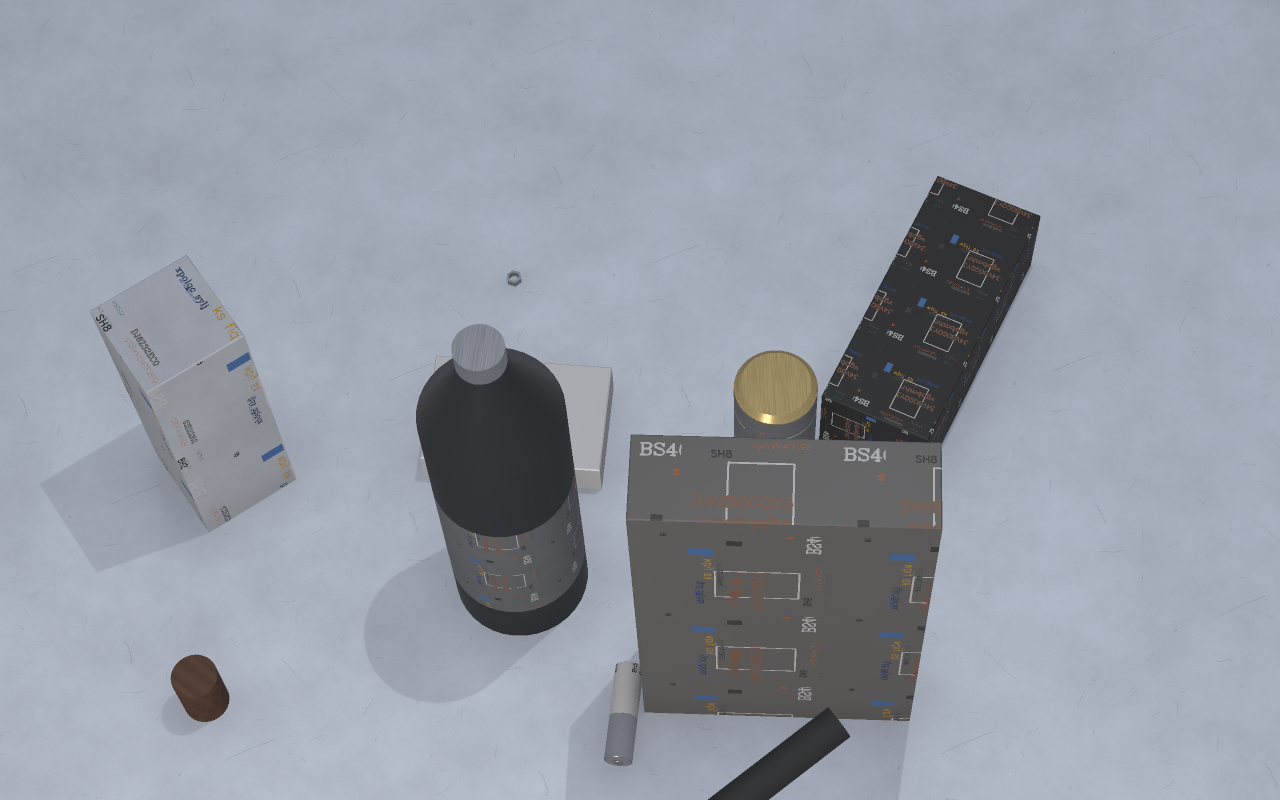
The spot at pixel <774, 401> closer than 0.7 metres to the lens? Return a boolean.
false
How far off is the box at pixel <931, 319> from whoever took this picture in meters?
1.64 metres
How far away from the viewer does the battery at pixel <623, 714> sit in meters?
1.57 metres
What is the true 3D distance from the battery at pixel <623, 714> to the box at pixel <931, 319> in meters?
0.33 metres
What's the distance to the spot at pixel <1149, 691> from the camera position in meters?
1.59 metres
